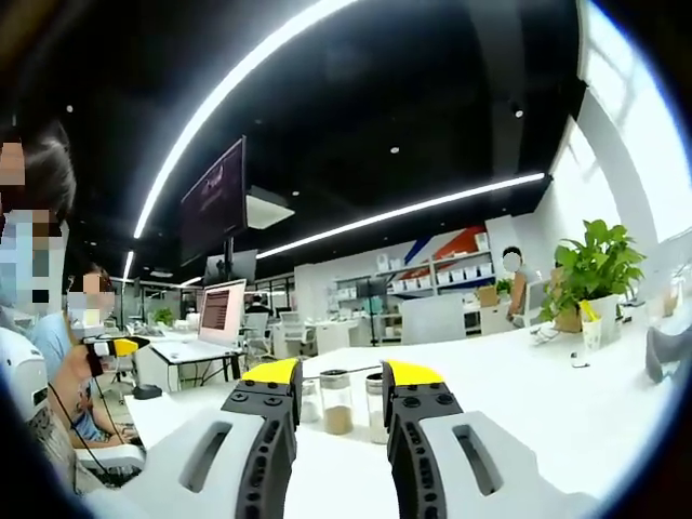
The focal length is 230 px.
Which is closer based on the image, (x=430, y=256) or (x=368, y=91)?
(x=368, y=91)

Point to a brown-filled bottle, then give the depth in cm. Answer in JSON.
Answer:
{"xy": [337, 403], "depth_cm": 34.1}

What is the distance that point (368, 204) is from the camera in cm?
414.7

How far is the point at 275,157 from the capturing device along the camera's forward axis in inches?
103.74

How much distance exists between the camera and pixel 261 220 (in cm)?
360.6

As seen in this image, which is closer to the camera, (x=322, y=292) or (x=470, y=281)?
(x=470, y=281)

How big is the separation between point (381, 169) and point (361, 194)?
697mm

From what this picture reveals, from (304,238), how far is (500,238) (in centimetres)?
436.1

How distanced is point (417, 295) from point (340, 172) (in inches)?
133.88

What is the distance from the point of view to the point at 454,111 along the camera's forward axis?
6.706 feet

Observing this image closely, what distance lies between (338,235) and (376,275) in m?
1.400

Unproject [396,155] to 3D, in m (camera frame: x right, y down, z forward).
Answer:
(0.736, -1.422, 2.874)

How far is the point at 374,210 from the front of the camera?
170.56 inches

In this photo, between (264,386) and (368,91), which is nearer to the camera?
(264,386)

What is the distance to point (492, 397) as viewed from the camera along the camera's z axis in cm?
33.6

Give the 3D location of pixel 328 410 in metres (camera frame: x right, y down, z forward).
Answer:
(-0.026, 0.273, 0.343)

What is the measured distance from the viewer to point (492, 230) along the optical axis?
4.341 meters

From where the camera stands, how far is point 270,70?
4.732 feet

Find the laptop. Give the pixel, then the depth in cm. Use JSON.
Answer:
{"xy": [221, 314], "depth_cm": 76.4}
